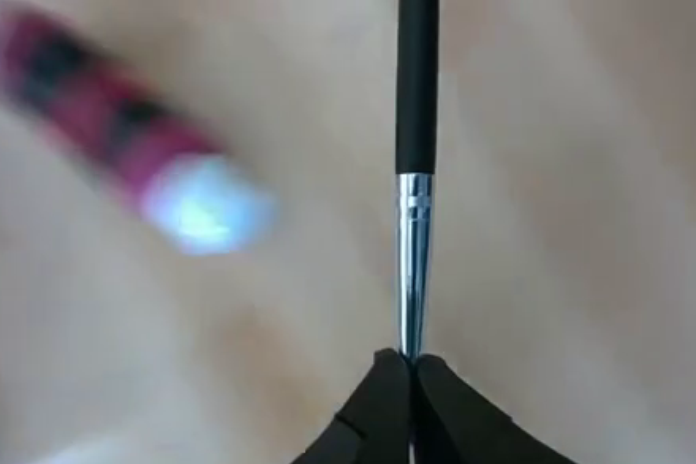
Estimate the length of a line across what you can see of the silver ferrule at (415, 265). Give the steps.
True size: about 3.6 cm
Opposite edges: (415, 174), (415, 358)
Size in the image = 358 - 174 = 184 px
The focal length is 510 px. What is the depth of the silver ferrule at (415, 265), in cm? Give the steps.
Distance = focal length * true size / size in the image = 510 * 3.6 / 184 = 10.0 cm
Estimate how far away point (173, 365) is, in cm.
20.0
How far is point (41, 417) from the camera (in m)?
0.218
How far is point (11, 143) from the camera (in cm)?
20.0
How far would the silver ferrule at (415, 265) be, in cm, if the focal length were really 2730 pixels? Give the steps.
Distance = focal length * true size / size in the image = 2730 * 3.6 / 184 = 53.4 cm
